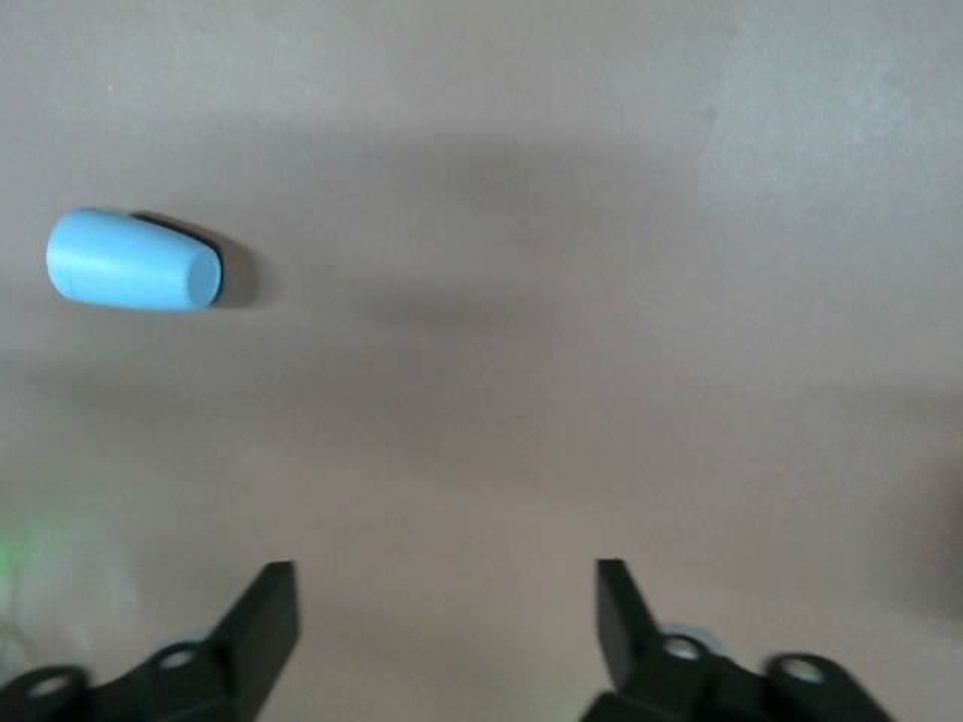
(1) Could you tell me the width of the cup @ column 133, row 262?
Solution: The cup @ column 133, row 262 measures 0.082 m across.
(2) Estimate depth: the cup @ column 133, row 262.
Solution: From the look of it, the cup @ column 133, row 262 is 0.446 m from the camera.
